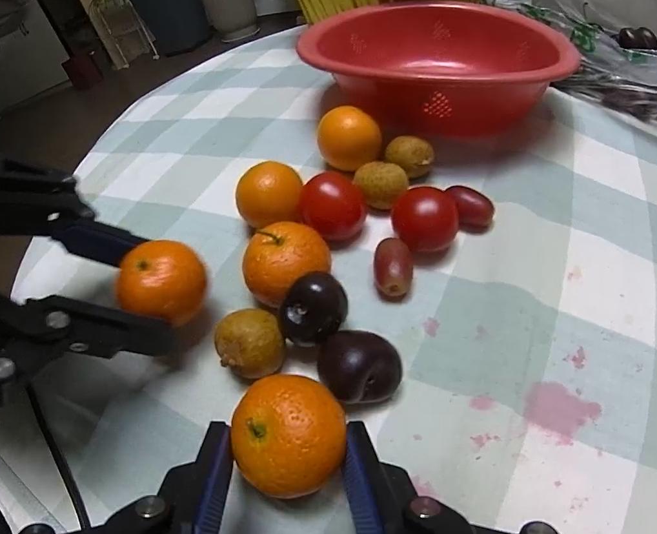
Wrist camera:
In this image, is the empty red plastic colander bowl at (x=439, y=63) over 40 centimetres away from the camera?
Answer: no
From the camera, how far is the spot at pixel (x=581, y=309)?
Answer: 15.0 centimetres
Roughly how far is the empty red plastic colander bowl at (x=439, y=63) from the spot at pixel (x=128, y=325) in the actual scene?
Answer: 32.2 centimetres
